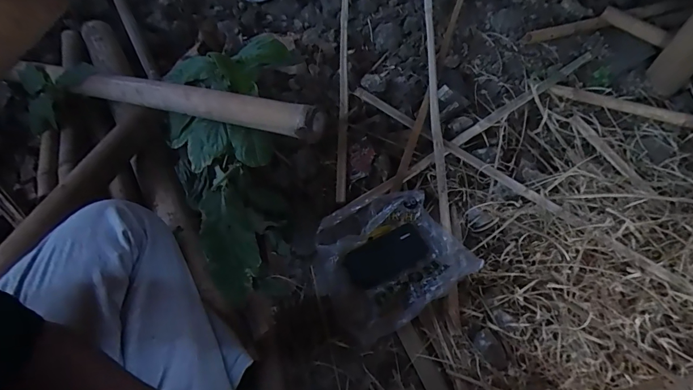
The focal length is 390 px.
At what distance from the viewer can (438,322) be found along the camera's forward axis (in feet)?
2.327

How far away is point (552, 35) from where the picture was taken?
1150 mm

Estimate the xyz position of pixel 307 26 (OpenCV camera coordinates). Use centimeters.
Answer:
(-11.9, -50.6, 117.2)

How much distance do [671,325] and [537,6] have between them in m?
1.003

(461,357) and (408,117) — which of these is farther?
(408,117)

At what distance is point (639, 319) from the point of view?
696 mm

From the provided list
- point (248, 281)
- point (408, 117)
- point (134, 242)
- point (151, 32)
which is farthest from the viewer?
point (151, 32)

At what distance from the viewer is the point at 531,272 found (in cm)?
79.0

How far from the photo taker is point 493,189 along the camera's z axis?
892 mm

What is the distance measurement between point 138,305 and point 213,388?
0.463 ft

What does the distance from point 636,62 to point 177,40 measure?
1309 mm

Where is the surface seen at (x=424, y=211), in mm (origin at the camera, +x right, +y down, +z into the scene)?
(166, 34, 831)

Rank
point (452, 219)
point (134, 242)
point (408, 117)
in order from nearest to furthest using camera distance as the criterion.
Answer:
point (134, 242) < point (452, 219) < point (408, 117)

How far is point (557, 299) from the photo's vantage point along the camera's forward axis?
0.747 metres

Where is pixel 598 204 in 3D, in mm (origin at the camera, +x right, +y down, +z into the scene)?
(549, 20, 849)

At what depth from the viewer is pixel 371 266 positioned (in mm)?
773

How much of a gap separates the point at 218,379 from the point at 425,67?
925mm

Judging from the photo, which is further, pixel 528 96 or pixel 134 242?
pixel 528 96

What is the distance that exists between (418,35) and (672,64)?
26.59 inches

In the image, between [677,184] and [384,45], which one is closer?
[677,184]

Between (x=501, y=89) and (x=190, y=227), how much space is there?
0.886 metres

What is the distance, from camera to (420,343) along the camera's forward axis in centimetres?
69.0

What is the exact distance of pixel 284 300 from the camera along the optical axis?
70.3 centimetres
